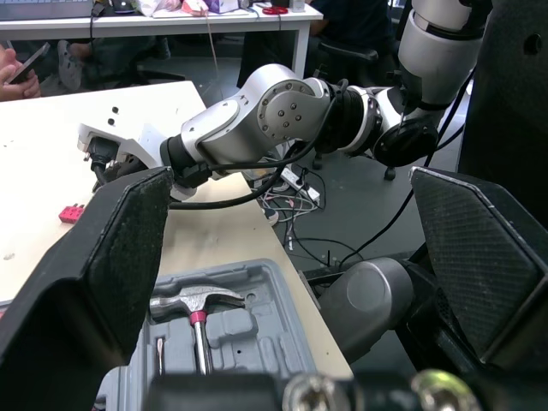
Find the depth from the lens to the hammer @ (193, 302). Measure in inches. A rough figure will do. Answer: 11 inches
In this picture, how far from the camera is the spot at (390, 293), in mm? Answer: 436 millimeters
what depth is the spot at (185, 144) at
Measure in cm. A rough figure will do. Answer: 30 centimeters
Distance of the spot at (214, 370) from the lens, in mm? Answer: 228 millimeters
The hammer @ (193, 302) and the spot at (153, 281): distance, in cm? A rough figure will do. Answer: 21 centimeters
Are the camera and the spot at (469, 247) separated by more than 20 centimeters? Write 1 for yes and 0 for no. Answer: 0
